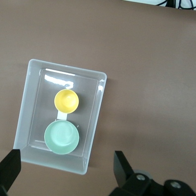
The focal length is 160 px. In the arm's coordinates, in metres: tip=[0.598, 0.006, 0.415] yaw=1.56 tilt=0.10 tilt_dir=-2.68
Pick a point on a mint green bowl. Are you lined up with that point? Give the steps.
Mint green bowl: pixel (62, 137)
Going straight down, the gripper lands at: (80, 116)
Error right in the picture ≈ -0.069 m
Error up in the picture ≈ -0.080 m
Picture right, in the arm's axes = (cos(yaw), sin(yaw)) = (cos(1.56), sin(1.56)) = (0.011, 1.000)
Picture up, in the arm's axes = (-sin(yaw), cos(yaw)) = (-1.000, 0.011)
Move = error right · picture right + error up · picture up = -0.069 · (0.011, 1.000) + (-0.080) · (-1.000, 0.011) = (0.079, -0.070) m
Goal = tip + move = (0.598, 0.006) + (0.079, -0.070) = (0.677, -0.064) m
Length of the move = √(0.079² + (-0.070)²) = 0.106 m
Lined up (within 0.02 m)? 0.106 ≥ 0.02, so no
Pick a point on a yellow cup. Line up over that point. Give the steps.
Yellow cup: pixel (66, 101)
Going straight down, the gripper lands at: (80, 116)
Error right in the picture ≈ -0.046 m
Error up in the picture ≈ 0.058 m
Picture right, in the arm's axes = (cos(yaw), sin(yaw)) = (cos(1.56), sin(1.56)) = (0.011, 1.000)
Picture up, in the arm's axes = (-sin(yaw), cos(yaw)) = (-1.000, 0.011)
Move = error right · picture right + error up · picture up = -0.046 · (0.011, 1.000) + 0.058 · (-1.000, 0.011) = (-0.059, -0.045) m
Goal = tip + move = (0.598, 0.006) + (-0.059, -0.045) = (0.539, -0.039) m
Length of the move = √((-0.059)² + (-0.045)²) = 0.074 m
Already lined up (within 0.02 m)? 0.074 ≥ 0.02, so no
